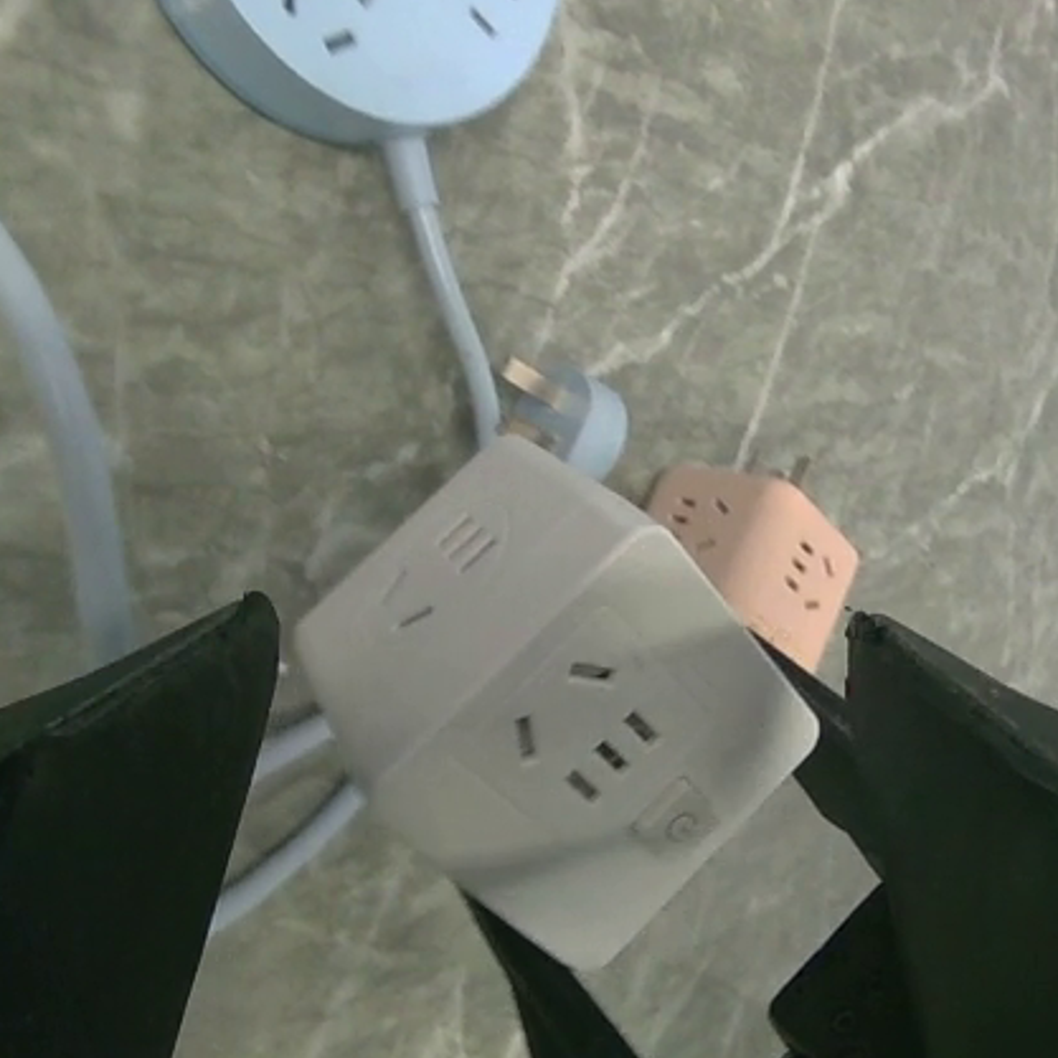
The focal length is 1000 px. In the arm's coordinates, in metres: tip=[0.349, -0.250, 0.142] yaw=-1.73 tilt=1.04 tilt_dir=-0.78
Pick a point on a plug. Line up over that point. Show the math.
Plug: pixel (559, 714)
Going straight down, the gripper lands at: (558, 629)
Offset right in the image ≈ -0.002 m
Offset up in the image ≈ -0.011 m
Image right, in the arm's axes = (cos(yaw), sin(yaw)) = (cos(-1.73), sin(-1.73)) = (-0.159, -0.987)
Image up, in the arm's axes = (-sin(yaw), cos(yaw)) = (0.987, -0.159)
Move = offset right * image right + offset up * image up = -0.002 * (-0.159, -0.987) + (-0.011) * (0.987, -0.159) = (-0.011, 0.004) m
Goal = tip + move = (0.349, -0.250) + (-0.011, 0.004) = (0.338, -0.246) m
Distance to move = sqrt((-0.011)^2 + 0.004^2) = 0.012 m
Lined up before moving (within 0.02 m)? 0.012 < 0.02, so yes
